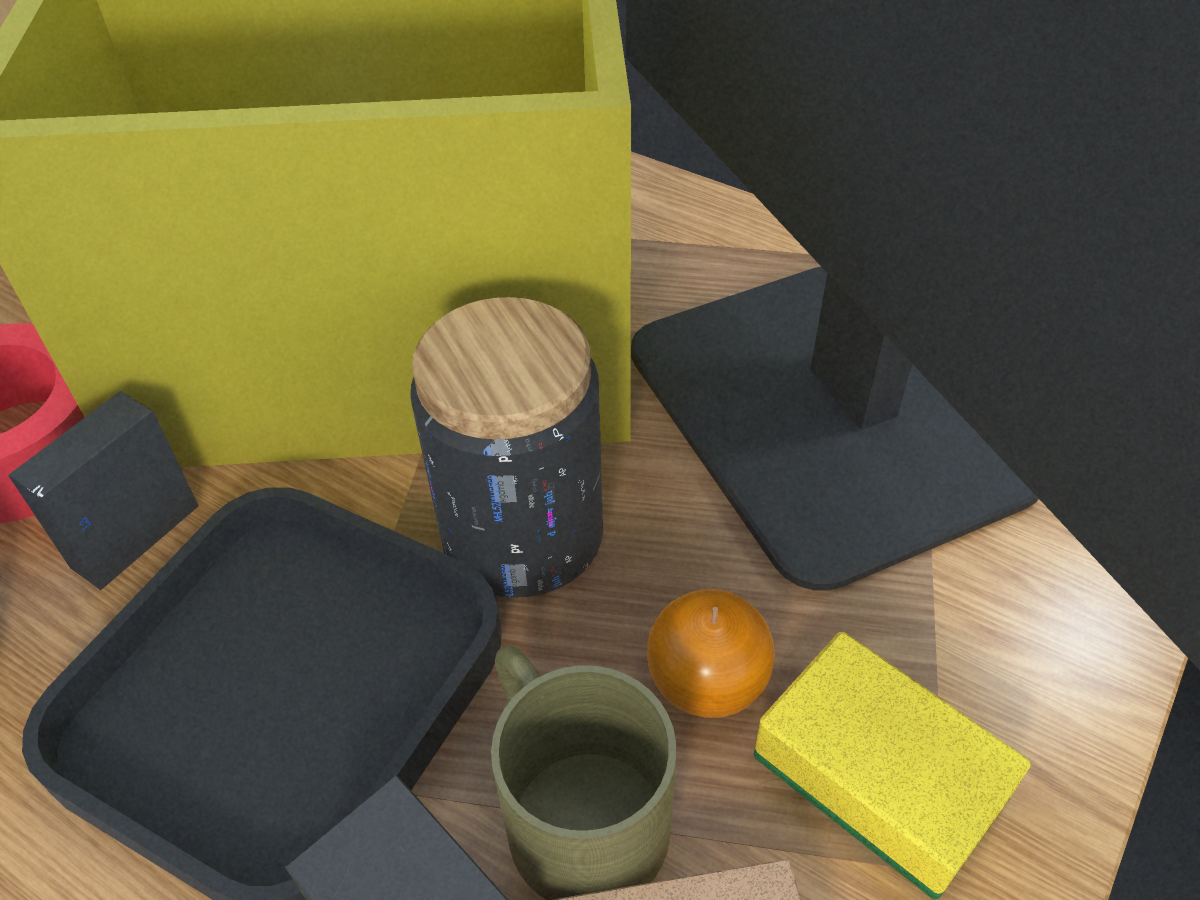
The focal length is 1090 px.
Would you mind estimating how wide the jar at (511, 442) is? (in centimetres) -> 8.3 cm
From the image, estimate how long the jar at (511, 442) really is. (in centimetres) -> 15.2 cm
